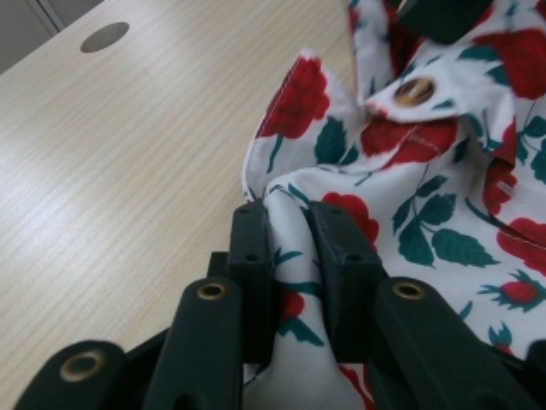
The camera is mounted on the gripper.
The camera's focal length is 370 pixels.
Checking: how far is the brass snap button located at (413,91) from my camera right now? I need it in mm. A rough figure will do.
I'd estimate 120 millimeters.
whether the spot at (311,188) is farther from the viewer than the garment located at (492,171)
no
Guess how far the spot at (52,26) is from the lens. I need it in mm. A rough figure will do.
I'd say 1243 millimeters.
